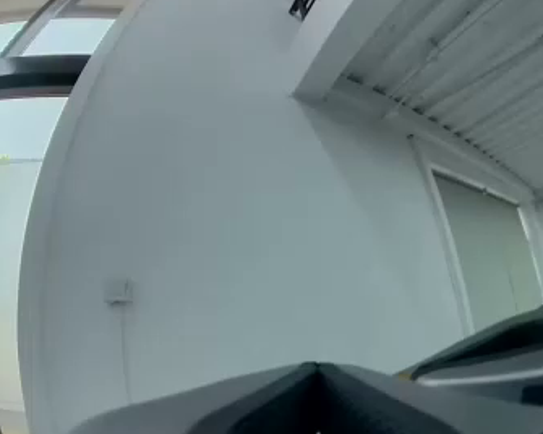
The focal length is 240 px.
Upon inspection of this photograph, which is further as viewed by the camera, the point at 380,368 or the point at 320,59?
the point at 320,59

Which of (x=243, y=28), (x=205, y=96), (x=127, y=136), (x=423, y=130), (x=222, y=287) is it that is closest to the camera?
(x=222, y=287)

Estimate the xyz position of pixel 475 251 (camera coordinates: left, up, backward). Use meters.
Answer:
(-2.377, -0.370, -2.233)

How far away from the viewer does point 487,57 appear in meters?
1.401

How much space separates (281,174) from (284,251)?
0.421m

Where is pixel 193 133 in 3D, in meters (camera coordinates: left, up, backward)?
(0.382, 0.405, -1.182)

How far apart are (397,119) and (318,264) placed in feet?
5.339

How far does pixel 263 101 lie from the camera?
1.462 meters

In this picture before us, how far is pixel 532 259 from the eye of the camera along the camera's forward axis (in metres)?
3.242

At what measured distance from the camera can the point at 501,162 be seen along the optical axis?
9.754 ft

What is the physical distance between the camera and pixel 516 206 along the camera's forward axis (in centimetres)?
381.1

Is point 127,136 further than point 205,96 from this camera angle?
No

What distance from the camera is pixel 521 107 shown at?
1843 millimetres

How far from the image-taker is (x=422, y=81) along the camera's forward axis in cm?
176.1

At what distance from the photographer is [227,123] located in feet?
4.215

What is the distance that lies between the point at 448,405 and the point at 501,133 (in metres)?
3.894

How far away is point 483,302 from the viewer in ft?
6.332

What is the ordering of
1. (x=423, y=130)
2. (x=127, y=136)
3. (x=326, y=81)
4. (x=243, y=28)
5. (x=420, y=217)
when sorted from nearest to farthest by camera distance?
(x=127, y=136) < (x=326, y=81) < (x=420, y=217) < (x=243, y=28) < (x=423, y=130)

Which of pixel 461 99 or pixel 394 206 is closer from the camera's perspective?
pixel 394 206

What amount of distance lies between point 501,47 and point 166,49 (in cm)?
252.1

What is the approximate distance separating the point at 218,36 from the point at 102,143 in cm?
118.6

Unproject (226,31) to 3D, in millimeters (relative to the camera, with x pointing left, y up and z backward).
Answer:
(387, 1397, -1665)

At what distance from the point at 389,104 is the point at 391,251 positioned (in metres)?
1.398
